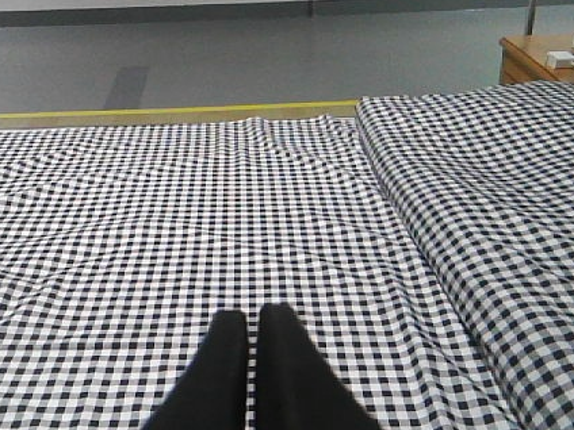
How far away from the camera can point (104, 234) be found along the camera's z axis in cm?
104.4

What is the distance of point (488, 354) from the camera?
0.760m

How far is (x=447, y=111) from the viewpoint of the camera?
130.4 centimetres

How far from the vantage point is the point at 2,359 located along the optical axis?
0.781 metres

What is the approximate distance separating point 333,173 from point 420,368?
531mm

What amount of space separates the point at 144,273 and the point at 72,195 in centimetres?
30.8

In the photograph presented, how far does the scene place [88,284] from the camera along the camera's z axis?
3.016 ft

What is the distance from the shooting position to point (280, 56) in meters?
3.713

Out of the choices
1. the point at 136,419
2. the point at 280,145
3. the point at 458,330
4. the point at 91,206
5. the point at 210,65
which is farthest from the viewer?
the point at 210,65

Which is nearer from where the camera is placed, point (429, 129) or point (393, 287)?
point (393, 287)

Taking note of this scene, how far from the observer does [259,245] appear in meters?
1.013

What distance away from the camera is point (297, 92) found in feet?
10.390

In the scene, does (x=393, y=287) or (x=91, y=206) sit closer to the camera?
(x=393, y=287)

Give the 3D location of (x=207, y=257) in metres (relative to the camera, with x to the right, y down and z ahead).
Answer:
(-0.116, 0.063, 0.983)

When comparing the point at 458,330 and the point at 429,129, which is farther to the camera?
the point at 429,129

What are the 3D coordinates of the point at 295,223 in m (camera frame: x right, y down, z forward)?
(0.014, 0.014, 1.071)

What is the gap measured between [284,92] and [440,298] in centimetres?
240.2

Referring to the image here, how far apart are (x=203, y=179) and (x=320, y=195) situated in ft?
0.732

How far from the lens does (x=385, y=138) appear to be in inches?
48.92

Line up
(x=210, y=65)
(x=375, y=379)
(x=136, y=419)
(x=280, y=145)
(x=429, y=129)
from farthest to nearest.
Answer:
(x=210, y=65), (x=280, y=145), (x=429, y=129), (x=375, y=379), (x=136, y=419)

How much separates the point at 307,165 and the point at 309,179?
56 millimetres

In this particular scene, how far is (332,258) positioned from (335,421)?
0.897m

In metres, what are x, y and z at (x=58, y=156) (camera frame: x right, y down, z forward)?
(-0.456, -0.117, 1.319)
